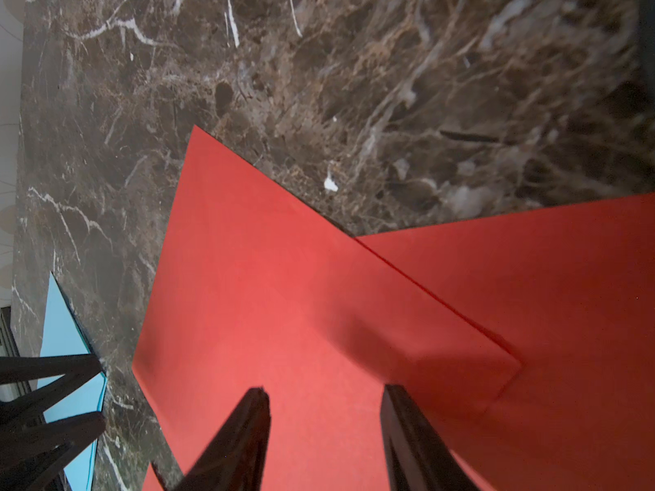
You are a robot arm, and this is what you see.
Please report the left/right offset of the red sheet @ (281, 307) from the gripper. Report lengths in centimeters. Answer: left by 2.1 cm
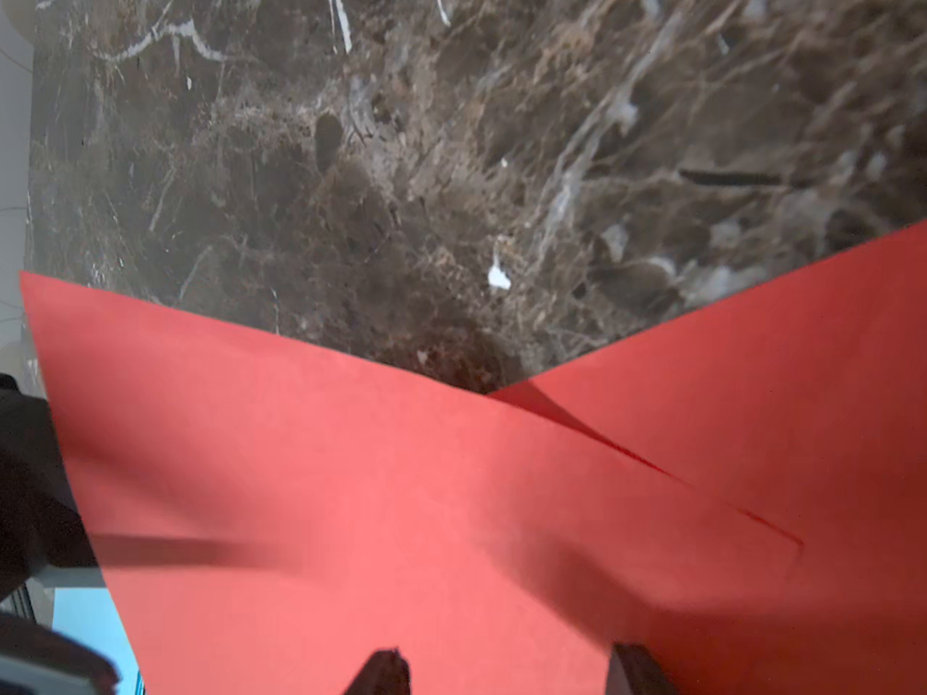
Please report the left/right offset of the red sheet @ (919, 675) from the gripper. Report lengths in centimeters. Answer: right by 5.9 cm
